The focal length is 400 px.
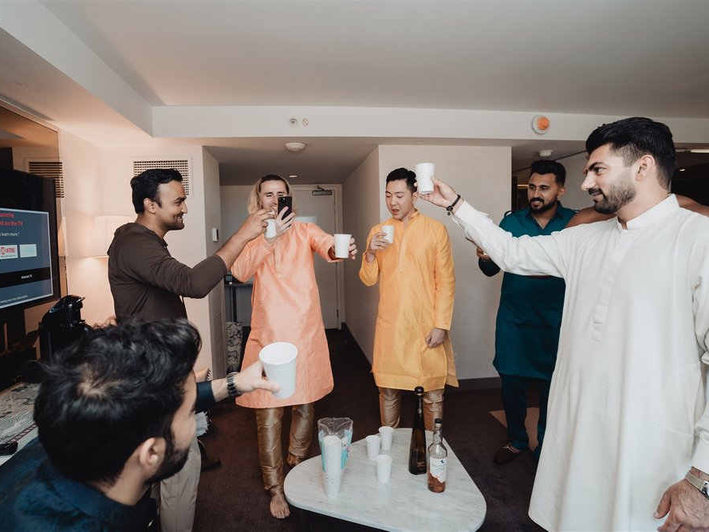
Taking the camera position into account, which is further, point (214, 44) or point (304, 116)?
point (304, 116)

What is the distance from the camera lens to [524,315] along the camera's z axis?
2458 mm

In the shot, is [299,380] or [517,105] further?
[517,105]

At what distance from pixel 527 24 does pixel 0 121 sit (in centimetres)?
269

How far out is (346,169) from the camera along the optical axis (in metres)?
4.66

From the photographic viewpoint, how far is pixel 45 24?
167 centimetres

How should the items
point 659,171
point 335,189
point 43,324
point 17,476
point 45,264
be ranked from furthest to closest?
point 335,189
point 45,264
point 43,324
point 659,171
point 17,476

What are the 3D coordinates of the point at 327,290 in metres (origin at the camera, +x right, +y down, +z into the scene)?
(-0.42, 0.37, 6.00)

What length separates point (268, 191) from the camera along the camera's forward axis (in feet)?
6.87

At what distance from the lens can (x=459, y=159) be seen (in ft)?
11.6

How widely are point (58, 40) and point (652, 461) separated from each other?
9.01 ft

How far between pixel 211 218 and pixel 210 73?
149cm

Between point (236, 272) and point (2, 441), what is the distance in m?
1.15

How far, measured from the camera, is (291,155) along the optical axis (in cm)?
378

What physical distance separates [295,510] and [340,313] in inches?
159

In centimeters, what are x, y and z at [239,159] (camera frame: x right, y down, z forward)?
(-114, -105, 390)

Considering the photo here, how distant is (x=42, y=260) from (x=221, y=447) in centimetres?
161

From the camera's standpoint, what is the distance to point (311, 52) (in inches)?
84.9

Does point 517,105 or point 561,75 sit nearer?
point 561,75

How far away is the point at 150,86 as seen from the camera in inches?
100

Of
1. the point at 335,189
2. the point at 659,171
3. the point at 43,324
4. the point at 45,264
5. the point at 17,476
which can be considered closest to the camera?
the point at 17,476

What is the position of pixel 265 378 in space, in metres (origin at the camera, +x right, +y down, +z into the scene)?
(-0.27, 0.34, 1.19)

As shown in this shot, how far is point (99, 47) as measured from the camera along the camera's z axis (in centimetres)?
201
